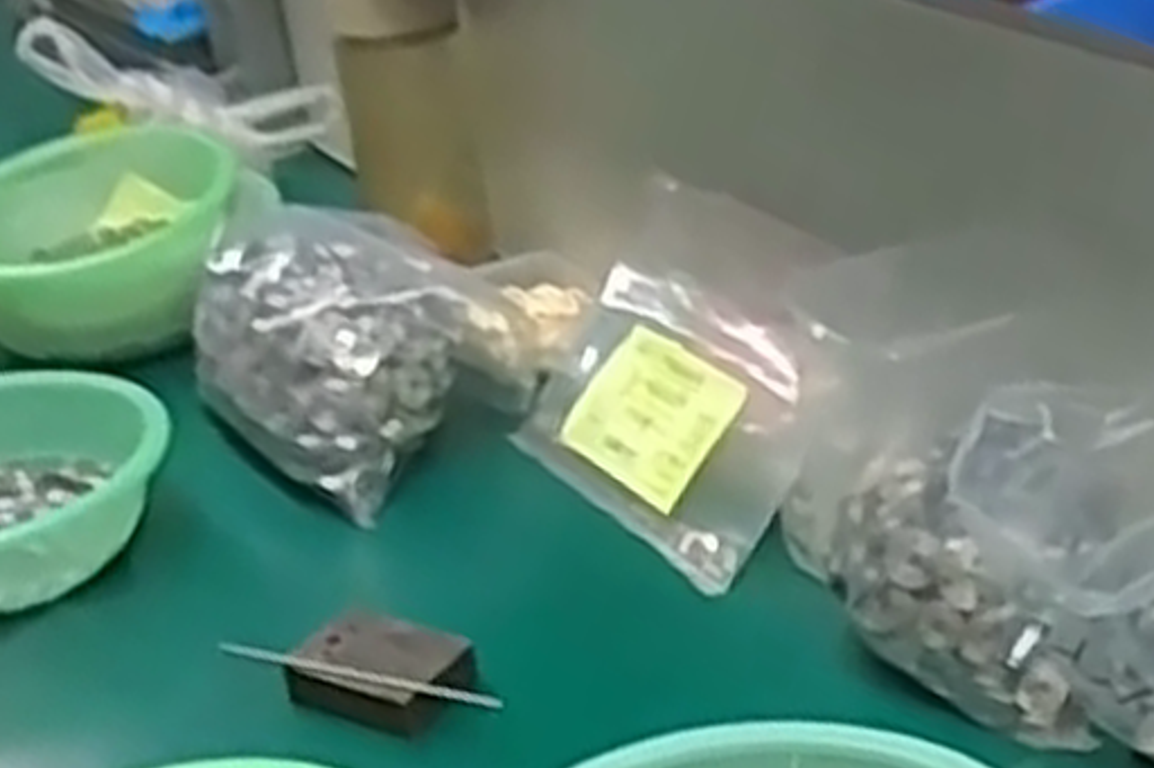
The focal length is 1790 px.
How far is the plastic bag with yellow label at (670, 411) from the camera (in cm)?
80.8
